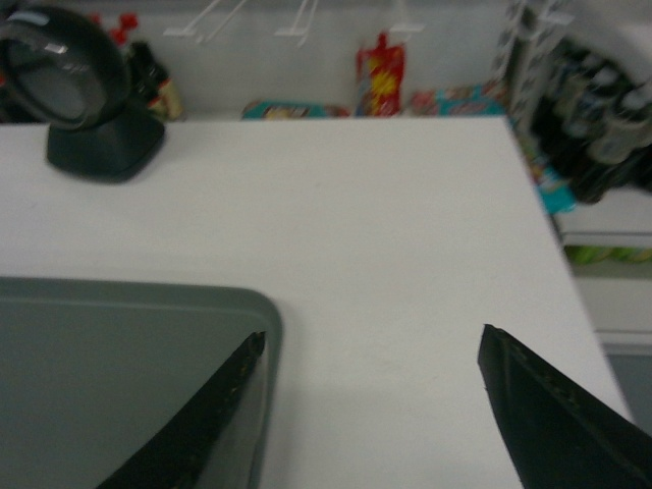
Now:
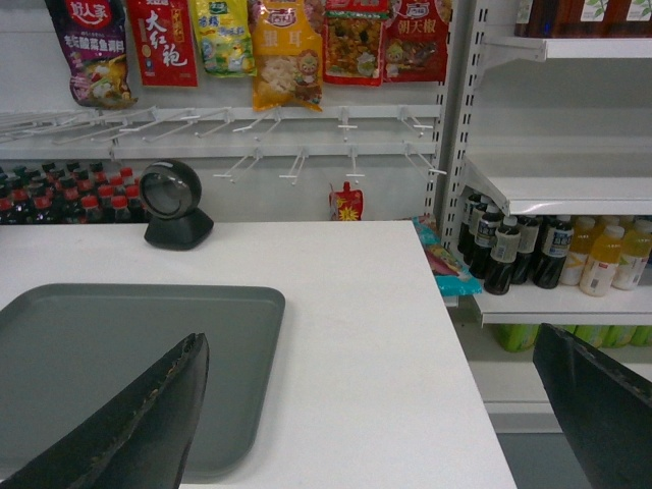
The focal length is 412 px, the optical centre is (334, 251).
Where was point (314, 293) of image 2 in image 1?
[340, 288]
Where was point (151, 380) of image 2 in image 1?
on the gripper
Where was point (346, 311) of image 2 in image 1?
[403, 335]
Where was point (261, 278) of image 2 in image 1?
[244, 249]
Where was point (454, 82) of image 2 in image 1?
out of view
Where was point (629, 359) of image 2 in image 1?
out of view
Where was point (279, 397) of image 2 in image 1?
out of view
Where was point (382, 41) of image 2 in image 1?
out of view
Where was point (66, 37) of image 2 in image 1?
out of view
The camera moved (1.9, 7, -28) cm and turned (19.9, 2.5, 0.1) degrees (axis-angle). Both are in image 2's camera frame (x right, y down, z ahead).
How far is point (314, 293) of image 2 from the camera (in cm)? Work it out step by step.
Match in image 1: (340, 288)
Lens distortion: small
Without the rotation = (340, 288) rotated by (-19.9, -2.5, -0.1) degrees = (322, 443)
Disparity in y = 443 − 293 = 150 px
Pixels from centre = 443 − 251 = 192 px
Depth = (focal length × move down − pixels from centre × move ahead) / disparity = (412 × 7 − 192 × (-28)) / 150 = (2884 − (-5376)) / 150 = 8260 / 150 = 55.1 cm
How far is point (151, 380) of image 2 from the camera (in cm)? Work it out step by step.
Match in image 1: it moves with the camera, so can't triangulate
Depth ≈ 8.0 cm
